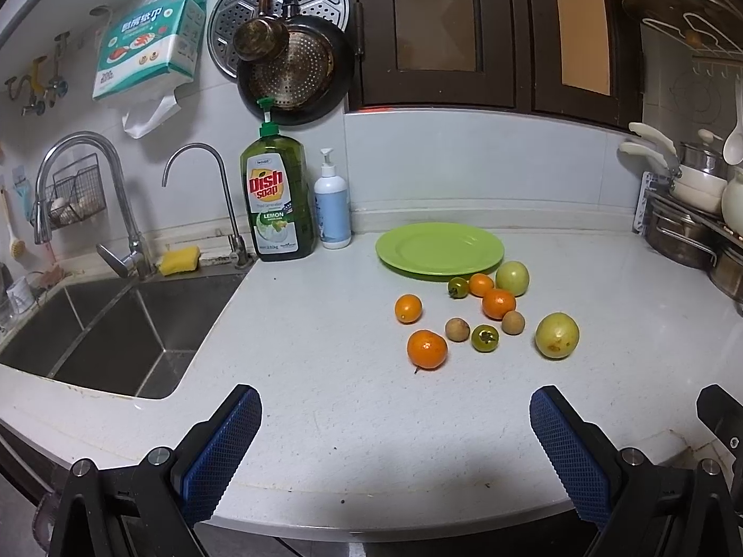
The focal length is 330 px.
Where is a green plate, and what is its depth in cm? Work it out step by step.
Position in the image: (441, 249)
Opposite edges: (375, 249), (503, 249)
Span in the image = 503 - 375 = 128 px
True span: about 22.1 cm
Distance from the camera = focal length * true span / span in the image = 330 * 22.1 / 128 = 57.0 cm
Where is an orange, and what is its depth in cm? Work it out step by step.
Position in the image: (427, 347)
Opposite edges: (407, 345), (446, 354)
Span in the image = sqrt((446 - 407)^2 + (354 - 345)^2) = 40 px
True span: about 4.0 cm
Distance from the camera = focal length * true span / span in the image = 330 * 4.0 / 40 = 33.0 cm
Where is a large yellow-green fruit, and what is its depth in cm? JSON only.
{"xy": [556, 335], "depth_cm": 31.0}
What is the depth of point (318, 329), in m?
0.396
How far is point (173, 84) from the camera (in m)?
0.419
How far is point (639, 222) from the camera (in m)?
0.651
